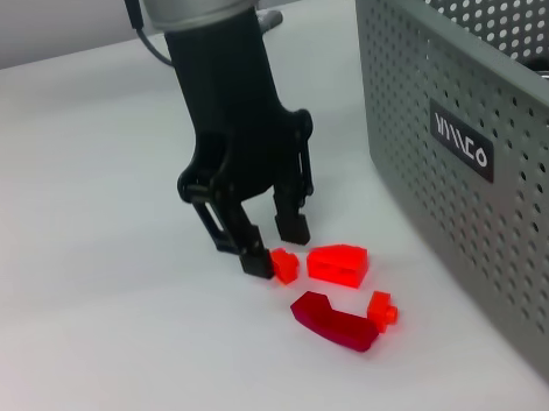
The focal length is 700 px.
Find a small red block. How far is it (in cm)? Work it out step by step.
Pixel: (286, 263)
Endpoints: (282, 249), (290, 281)
Size in the image = sqrt((290 - 282)^2 + (281 - 249)^2) = 33 px
Real size: about 2.0 cm
Depth = focal length * real size / size in the image = 700 * 2.0 / 33 = 42.4 cm
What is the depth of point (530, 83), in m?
0.26
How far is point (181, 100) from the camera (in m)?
0.63
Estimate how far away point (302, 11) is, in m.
0.76
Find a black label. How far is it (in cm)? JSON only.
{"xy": [470, 147], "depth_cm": 32.1}
